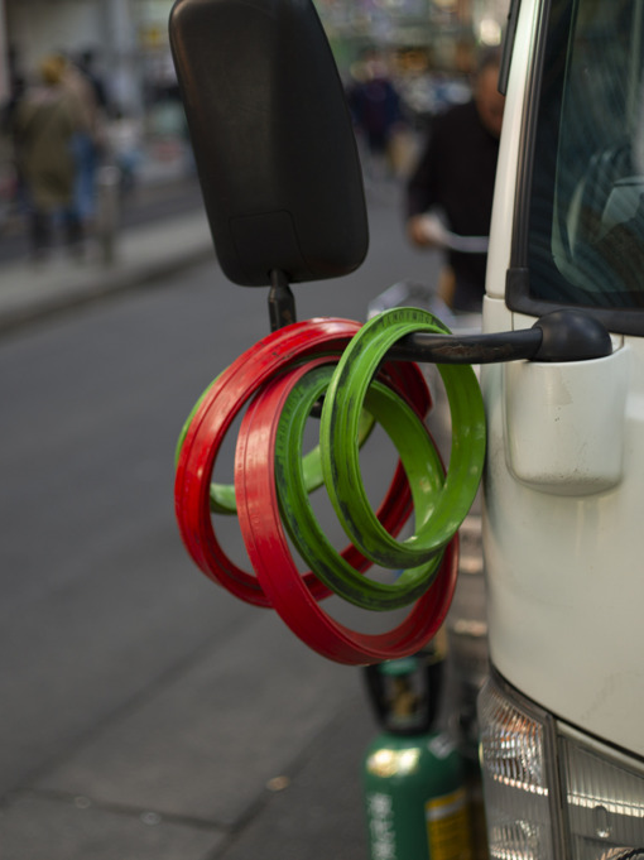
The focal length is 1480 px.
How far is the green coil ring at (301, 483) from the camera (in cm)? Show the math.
Endpoints: (333, 365), (335, 594)
True size ≈ 36.3 cm
Apparent size = sqrt((335 - 333)^2 + (594 - 365)^2) = 229 px
Depth = focal length * true size / apparent size = 1480 * 36.3 / 229 = 234.6 cm
